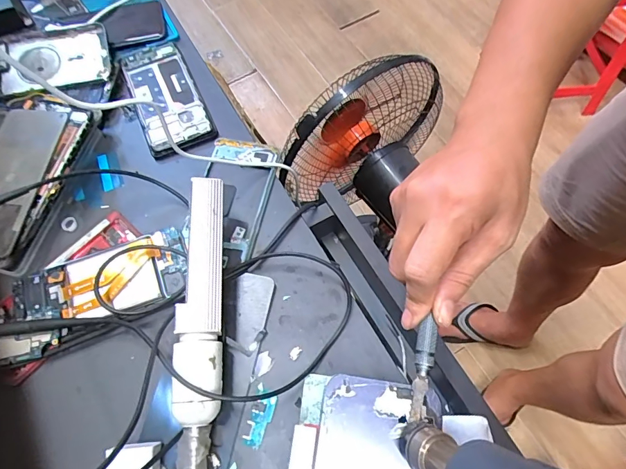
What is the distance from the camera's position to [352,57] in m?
1.56

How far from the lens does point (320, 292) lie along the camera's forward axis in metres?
0.37

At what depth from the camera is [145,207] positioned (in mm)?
418

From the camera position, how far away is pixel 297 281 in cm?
37.9

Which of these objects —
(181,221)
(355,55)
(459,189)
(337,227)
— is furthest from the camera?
(355,55)

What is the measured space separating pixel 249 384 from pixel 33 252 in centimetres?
24.5

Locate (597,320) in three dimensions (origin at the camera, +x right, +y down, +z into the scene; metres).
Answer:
(0.745, 0.226, 1.081)

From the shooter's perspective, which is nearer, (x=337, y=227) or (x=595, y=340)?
(x=337, y=227)

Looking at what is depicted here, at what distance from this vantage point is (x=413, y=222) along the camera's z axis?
26.3 centimetres

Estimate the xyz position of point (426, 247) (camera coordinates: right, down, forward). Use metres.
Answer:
(0.068, 0.008, 0.249)

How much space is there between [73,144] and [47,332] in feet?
0.60

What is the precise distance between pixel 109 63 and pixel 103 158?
0.411ft

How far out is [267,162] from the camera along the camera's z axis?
16.81 inches

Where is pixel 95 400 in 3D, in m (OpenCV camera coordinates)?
(-0.182, 0.139, 0.344)

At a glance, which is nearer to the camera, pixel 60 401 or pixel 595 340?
pixel 60 401

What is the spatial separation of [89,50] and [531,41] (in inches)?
18.42

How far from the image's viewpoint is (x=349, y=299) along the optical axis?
1.213ft

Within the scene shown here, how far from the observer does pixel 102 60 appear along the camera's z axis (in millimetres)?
482

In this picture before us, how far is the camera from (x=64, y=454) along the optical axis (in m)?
0.33

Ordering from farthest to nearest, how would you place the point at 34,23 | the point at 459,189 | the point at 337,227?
the point at 34,23 → the point at 337,227 → the point at 459,189

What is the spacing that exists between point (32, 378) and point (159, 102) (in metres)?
0.30

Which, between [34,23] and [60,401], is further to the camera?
[34,23]

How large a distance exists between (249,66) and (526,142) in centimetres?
143.2
